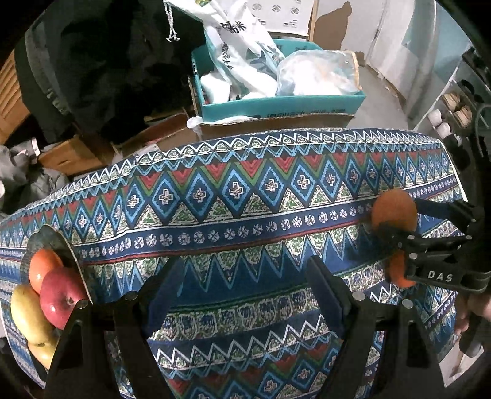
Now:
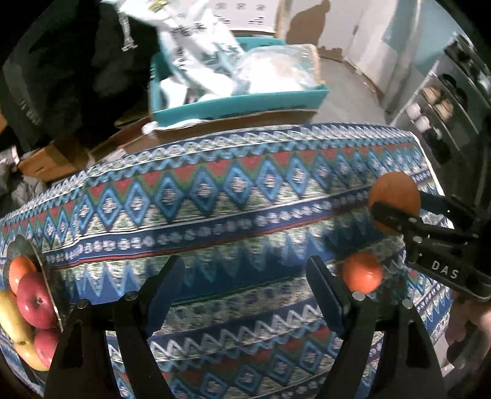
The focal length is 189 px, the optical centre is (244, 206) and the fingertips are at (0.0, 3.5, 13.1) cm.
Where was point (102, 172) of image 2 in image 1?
[155, 161]
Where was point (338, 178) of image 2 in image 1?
[368, 183]
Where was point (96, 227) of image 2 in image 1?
[149, 220]
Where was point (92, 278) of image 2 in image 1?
[143, 276]
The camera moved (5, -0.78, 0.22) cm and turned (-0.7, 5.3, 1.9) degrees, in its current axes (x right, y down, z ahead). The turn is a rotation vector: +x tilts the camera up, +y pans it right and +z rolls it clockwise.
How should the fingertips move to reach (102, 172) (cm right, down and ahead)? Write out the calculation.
In image 1: (155, 161)
Lens distortion: too large to triangulate
Estimated depth ≈ 17.1 cm
Right of the camera ≈ -16.5 cm
Down from the camera ≈ -4.0 cm
From the fingertips = (right, down, depth) - fingertips = (-16.5, -4.0, 17.1) - (0.0, 3.5, 13.1) = (-16.5, -7.5, 4.0) cm
Is that point where the fingertips would close? no
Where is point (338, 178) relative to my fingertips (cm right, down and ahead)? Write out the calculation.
In image 1: (368, 183)
Lens distortion: too large to triangulate
Estimated depth ≈ 22.2 cm
Right of the camera ≈ 12.3 cm
Down from the camera ≈ -3.7 cm
From the fingertips = (right, down, depth) - fingertips = (12.3, -3.7, 22.2) - (0.0, 3.5, 13.1) = (12.3, -7.2, 9.1) cm
Is that point where the fingertips would close? no
